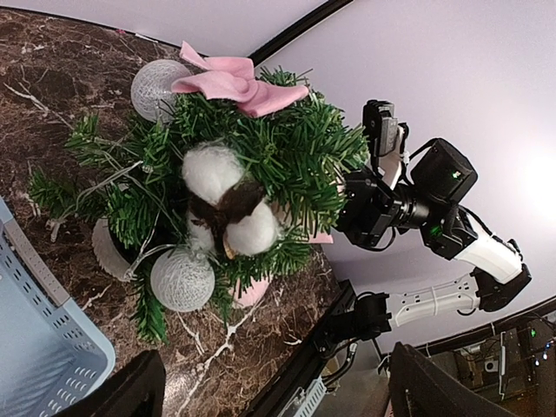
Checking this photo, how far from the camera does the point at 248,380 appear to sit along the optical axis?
0.40 metres

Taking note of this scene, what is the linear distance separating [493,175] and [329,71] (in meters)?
0.52

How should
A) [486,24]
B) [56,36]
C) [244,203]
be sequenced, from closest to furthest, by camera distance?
[244,203] → [56,36] → [486,24]

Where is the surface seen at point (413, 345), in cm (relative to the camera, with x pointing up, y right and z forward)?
(-40.7, 43.1, 76.1)

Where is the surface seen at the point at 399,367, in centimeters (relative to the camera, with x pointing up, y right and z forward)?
(-5.3, 4.4, 8.5)

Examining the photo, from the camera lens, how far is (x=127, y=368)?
0.247 feet

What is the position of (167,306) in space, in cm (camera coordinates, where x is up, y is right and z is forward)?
(-7.2, -7.7, 20.5)

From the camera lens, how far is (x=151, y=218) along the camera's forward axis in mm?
197

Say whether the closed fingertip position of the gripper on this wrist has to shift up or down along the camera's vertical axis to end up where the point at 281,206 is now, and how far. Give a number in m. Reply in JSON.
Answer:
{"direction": "up", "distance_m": 0.056}

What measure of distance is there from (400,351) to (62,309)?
23.4cm

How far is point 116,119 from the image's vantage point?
0.40m

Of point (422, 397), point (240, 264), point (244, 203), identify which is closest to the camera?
point (422, 397)

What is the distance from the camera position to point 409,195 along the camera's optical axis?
0.33 metres

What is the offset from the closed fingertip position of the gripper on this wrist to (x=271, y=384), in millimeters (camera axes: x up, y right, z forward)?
(-232, -1, 340)

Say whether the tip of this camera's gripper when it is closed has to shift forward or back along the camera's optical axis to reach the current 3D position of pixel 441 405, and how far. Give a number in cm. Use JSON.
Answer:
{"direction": "back", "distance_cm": 3.5}

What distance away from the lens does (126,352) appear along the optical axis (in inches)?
11.14

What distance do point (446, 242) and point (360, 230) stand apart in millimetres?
143

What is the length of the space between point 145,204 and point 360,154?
0.476ft

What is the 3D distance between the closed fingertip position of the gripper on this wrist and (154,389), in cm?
4.4

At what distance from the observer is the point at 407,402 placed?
76mm

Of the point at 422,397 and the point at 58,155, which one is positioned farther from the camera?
the point at 58,155

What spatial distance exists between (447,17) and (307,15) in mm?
400

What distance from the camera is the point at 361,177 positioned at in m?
0.29

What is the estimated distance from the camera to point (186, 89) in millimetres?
164

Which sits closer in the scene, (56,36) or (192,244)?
(192,244)

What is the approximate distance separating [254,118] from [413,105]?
0.66 meters

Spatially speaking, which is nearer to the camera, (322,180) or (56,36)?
(322,180)
